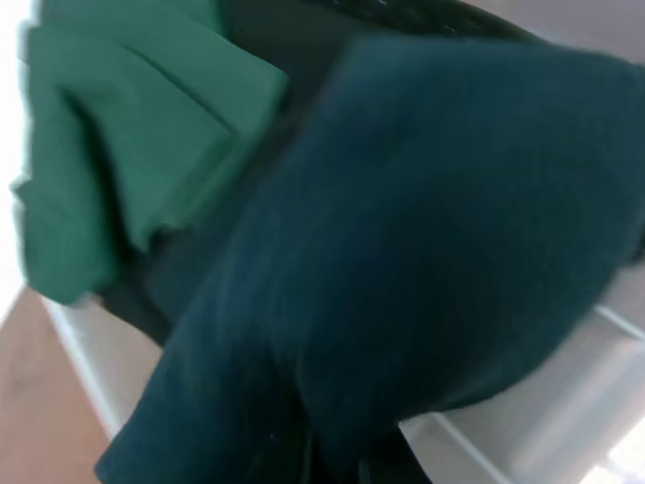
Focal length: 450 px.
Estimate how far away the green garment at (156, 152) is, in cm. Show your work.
Physical span ≈ 11.1 cm
Edges: (31, 144), (243, 159)
Span in pixels = √((243 - 31)² + (159 - 144)²) = 213 px
Distance = focal length × physical span / span in pixels = 450 × 11.1 / 213 = 23.5 cm
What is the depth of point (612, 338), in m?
0.23
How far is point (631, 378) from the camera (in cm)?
22.3
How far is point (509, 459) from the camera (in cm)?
24.2
